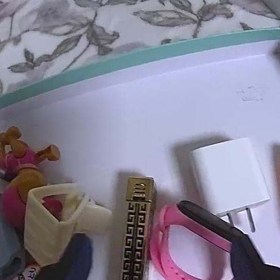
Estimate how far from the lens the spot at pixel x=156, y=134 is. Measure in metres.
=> 0.213 m
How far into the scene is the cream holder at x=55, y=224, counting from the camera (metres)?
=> 0.142 m
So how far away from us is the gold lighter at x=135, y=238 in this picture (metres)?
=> 0.164 m
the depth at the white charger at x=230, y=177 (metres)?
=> 0.164 m
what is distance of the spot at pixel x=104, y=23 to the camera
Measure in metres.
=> 0.274 m
